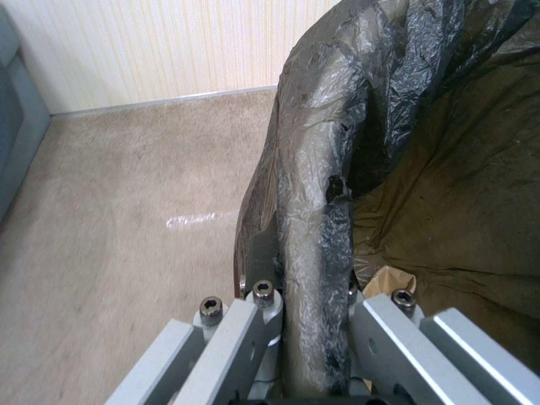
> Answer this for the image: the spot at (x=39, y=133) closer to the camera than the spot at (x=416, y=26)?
No
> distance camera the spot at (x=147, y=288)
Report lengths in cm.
About 61.8 cm
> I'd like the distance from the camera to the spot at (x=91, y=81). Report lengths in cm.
About 89.6 cm
